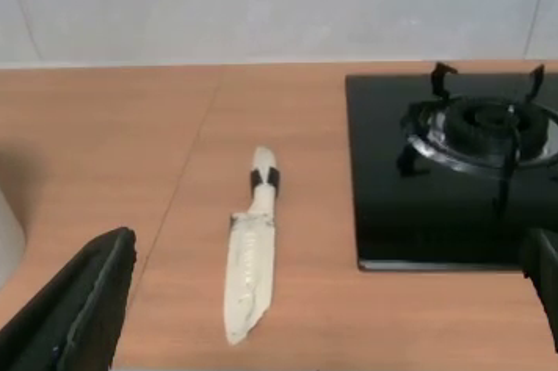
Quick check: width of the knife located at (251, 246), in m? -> 0.043 m
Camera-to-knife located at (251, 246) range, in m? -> 0.466 m
